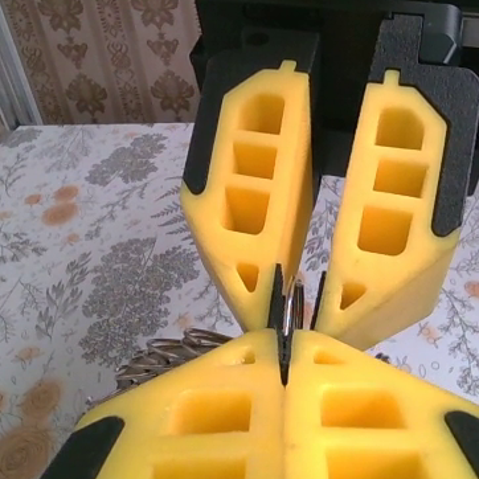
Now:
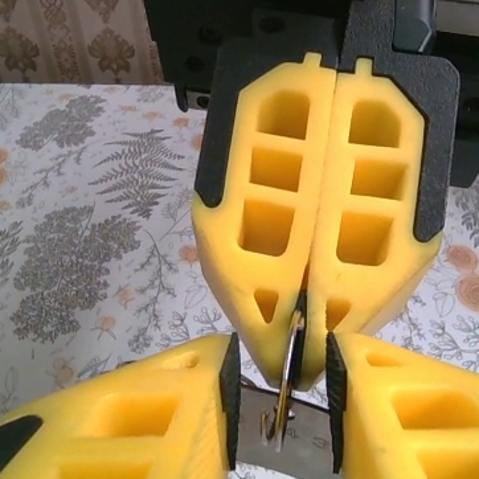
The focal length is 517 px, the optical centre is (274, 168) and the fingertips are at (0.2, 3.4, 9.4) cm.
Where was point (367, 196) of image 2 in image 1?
[388, 193]
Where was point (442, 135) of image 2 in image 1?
[463, 138]
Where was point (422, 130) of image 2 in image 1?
[444, 134]
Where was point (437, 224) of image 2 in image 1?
[455, 220]
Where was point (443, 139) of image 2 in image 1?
[465, 142]
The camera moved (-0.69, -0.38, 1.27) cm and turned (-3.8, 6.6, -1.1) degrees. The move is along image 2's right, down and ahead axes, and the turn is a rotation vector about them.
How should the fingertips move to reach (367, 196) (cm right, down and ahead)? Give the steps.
In image 1: (388, 193)
Lens distortion: small
Without the rotation = (388, 193) rotated by (3.8, -6.6, 1.1) degrees = (327, 160)
Shift in x = 327 - 367 = -40 px
Pixels from centre = 327 - 274 = 53 px
Depth = (focal length · move right - pixels from centre · move ahead) / shift = (517 · (-0.69) - 53 · 1.27) / (-40) = (-356.73 - 67.31) / (-40) = -424.04 / (-40) = 10.6 cm
Right of the camera = (x - centre x) · depth / focal length = (367 - 274) · 10.6 / 517 = 1.9 cm
Down from the camera = (y - centre y) · depth / focal length = (196 - 168) · 10.6 / 517 = 0.6 cm
Offset = (right, down, depth) - fingertips = (1.9, 0.6, 10.6) - (0.2, 3.4, 9.4) = (1.7, -2.8, 1.2) cm
Between the fingers? no
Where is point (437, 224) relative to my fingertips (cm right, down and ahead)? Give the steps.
In image 1: (455, 220)
Lens distortion: small
Without the rotation = (455, 220) rotated by (3.8, -6.6, 1.1) degrees = (389, 187)
Shift in x = 389 - 437 = -48 px
Pixels from centre = 389 - 274 = 115 px
Depth = (focal length · move right - pixels from centre · move ahead) / shift = (517 · (-0.69) - 115 · 1.27) / (-48) = (-356.73 - 146.05) / (-48) = -502.78 / (-48) = 10.5 cm
Right of the camera = (x - centre x) · depth / focal length = (437 - 274) · 10.5 / 517 = 3.3 cm
Down from the camera = (y - centre y) · depth / focal length = (224 - 168) · 10.5 / 517 = 1.1 cm
Offset = (right, down, depth) - fingertips = (3.3, 1.1, 10.5) - (0.2, 3.4, 9.4) = (3.1, -2.3, 1.1) cm
Between the fingers? no
